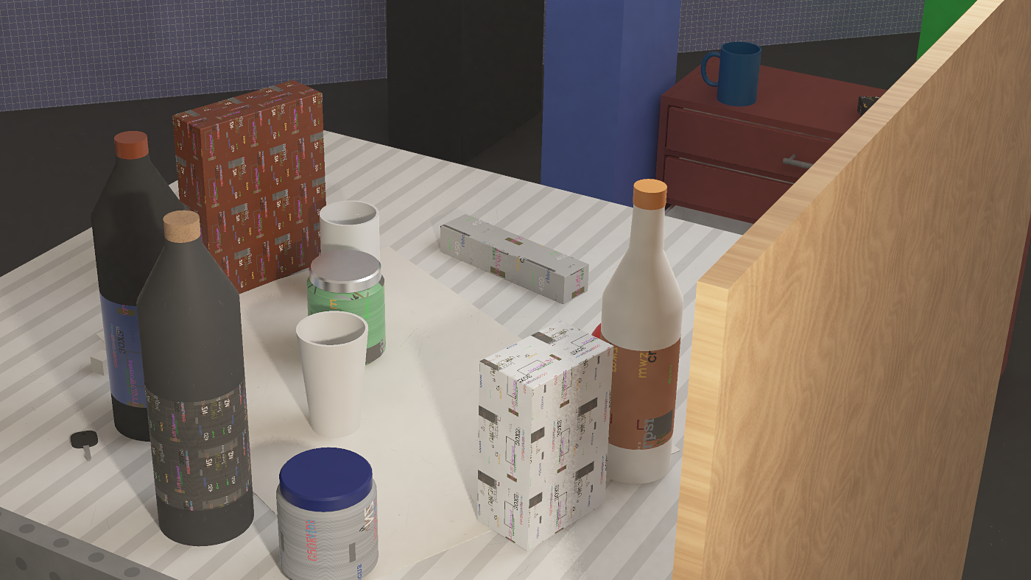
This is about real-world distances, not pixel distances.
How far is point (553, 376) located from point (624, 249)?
62.8 cm

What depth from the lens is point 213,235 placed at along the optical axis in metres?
1.849

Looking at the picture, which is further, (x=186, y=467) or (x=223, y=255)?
(x=223, y=255)

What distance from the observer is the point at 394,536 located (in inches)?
59.30

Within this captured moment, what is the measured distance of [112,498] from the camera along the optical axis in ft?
5.086

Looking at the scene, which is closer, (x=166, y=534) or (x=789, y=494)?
(x=789, y=494)

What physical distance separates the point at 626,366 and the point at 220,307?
0.384 meters

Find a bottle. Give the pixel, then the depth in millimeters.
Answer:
(643, 345), 1513 millimeters

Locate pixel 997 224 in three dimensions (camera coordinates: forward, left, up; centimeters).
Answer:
(171.1, -50.5, 6.9)

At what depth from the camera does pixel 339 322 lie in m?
1.648

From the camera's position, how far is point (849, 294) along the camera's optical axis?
4.018ft

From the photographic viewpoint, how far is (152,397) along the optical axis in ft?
4.686

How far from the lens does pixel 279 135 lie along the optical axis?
1863 mm

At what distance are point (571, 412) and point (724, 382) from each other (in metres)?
0.470

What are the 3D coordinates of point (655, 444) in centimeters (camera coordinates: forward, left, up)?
(157.1, -13.5, -14.8)

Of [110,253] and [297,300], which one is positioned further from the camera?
[297,300]

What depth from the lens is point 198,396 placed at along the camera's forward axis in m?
1.414

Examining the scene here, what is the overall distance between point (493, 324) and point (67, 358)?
1.542ft

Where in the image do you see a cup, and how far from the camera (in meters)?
(333, 370), 1.601 meters
